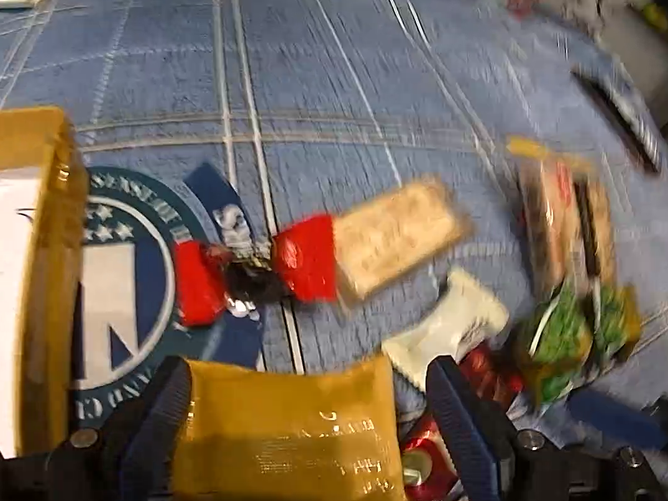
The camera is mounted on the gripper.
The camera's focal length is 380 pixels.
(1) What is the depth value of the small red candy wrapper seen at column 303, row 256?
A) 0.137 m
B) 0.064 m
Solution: A
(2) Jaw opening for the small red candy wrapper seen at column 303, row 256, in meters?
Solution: 0.023 m
